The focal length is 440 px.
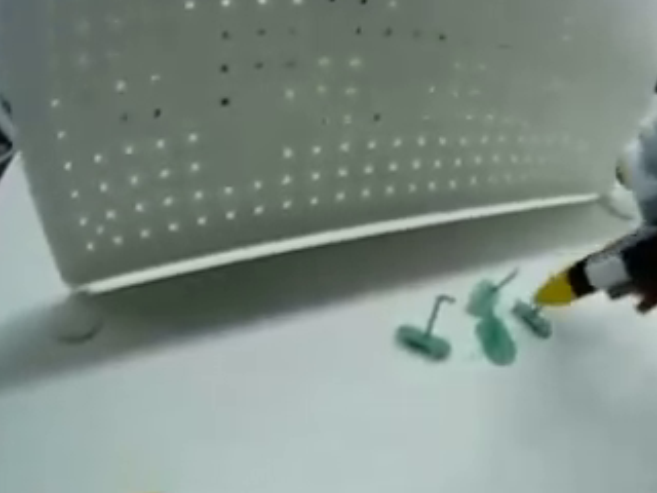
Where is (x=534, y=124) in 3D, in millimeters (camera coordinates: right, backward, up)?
(223, -435, 142)

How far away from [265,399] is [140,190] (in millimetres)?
192

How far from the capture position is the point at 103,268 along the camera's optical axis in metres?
0.359

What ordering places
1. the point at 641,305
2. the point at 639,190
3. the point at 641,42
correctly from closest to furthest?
1. the point at 639,190
2. the point at 641,305
3. the point at 641,42

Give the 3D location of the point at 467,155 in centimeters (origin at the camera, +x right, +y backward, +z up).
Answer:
(14.0, -43.1, 9.7)

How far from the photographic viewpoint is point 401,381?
1.011 feet

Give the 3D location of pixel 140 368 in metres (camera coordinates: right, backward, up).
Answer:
(-0.149, -0.308, -0.088)

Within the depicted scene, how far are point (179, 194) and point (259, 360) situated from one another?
0.150 m

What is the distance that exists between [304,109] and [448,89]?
0.135 m

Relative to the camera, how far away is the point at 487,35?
1.144 ft

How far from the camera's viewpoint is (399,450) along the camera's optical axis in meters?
0.262

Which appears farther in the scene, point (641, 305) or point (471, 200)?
point (471, 200)

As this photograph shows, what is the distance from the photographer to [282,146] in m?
0.359

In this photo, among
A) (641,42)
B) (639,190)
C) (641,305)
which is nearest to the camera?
(639,190)

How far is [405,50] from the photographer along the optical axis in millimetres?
338

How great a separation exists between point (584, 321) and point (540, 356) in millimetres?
77

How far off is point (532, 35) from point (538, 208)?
0.241m

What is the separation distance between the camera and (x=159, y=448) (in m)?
0.257

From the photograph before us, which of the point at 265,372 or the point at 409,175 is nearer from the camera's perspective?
the point at 265,372

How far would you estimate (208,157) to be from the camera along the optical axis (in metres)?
0.339

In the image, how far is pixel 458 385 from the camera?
0.305 meters

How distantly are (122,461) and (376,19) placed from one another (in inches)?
14.51

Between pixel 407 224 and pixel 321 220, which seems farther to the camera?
pixel 407 224
